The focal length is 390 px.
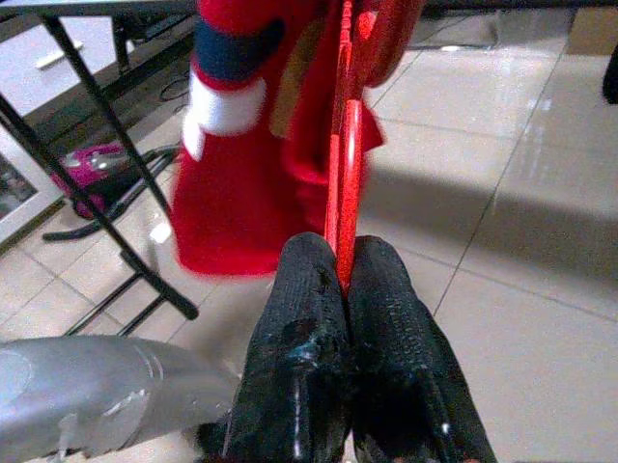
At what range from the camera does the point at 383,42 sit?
0.066 metres

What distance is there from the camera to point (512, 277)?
36.35 inches

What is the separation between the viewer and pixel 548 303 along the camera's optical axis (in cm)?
86.7

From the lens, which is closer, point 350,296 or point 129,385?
point 350,296

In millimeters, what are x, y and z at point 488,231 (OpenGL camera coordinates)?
(469, -19, -1017)

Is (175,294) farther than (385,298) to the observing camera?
Yes

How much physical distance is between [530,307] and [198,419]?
759mm

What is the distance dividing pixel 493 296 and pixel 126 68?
1.066 meters

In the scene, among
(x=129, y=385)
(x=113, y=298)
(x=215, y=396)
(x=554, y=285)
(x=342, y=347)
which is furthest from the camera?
(x=113, y=298)

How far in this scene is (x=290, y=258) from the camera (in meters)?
0.077

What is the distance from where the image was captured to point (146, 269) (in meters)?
1.077

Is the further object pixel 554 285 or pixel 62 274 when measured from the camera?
pixel 62 274

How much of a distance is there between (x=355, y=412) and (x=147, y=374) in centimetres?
34.9

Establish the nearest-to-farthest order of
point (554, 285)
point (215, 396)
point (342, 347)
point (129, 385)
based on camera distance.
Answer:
point (342, 347) < point (129, 385) < point (215, 396) < point (554, 285)

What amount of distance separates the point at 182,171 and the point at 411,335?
0.168 m

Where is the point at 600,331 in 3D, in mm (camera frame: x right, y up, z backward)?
(607, -222, -811)

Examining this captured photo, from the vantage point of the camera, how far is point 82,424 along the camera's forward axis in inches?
11.91

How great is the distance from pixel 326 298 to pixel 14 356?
33.3 centimetres

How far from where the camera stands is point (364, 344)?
63mm

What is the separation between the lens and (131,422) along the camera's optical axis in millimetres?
340

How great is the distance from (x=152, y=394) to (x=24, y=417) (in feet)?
0.335

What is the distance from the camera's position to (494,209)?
1.055 m

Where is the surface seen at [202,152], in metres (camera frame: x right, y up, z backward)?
(-0.050, 0.035, -0.189)
